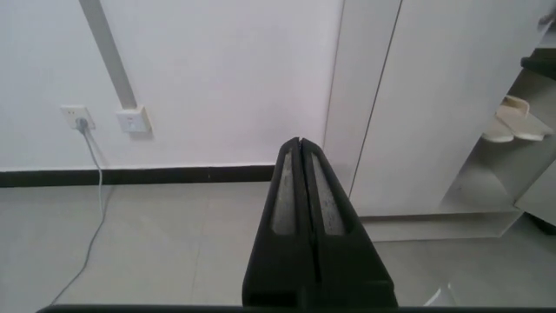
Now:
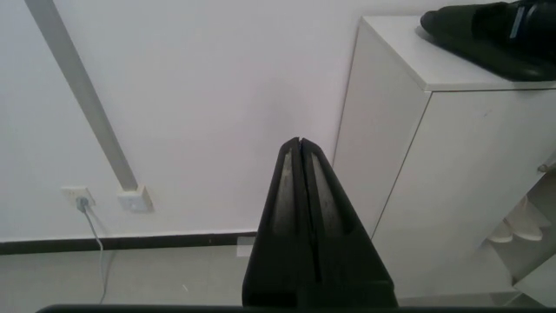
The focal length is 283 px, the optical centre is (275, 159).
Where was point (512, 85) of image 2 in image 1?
out of view
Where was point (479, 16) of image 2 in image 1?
out of view
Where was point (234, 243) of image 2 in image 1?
[233, 179]
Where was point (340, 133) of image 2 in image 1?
[337, 42]
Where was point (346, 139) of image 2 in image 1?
[343, 40]
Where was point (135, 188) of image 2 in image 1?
[135, 106]
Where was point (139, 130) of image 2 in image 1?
[139, 36]
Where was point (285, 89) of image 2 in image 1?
out of view
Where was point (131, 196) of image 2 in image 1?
[130, 113]
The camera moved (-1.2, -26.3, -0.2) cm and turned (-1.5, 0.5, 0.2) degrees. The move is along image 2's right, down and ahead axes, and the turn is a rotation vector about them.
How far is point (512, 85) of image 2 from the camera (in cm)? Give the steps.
Match in image 1: out of view, so can't triangulate
Depth by eye ≈ 34.4 cm
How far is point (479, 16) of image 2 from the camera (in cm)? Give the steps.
Match in image 1: out of view, so can't triangulate
Depth by eye ≈ 40.4 cm
